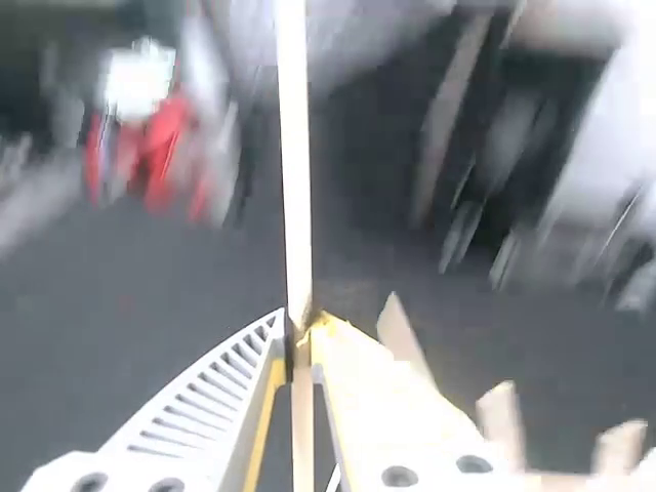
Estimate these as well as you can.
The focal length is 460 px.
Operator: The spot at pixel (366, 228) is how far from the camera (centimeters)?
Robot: 56.4 centimeters or so.
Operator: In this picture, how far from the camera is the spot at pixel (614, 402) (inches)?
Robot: Looks like 15.8 inches.
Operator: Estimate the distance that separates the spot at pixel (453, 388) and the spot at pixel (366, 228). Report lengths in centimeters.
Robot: Best guess: 22.1 centimeters.
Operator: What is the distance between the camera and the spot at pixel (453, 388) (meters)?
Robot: About 0.406 meters.
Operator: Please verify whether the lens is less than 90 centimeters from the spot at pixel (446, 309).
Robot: Yes
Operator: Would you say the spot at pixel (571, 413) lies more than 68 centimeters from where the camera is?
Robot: No
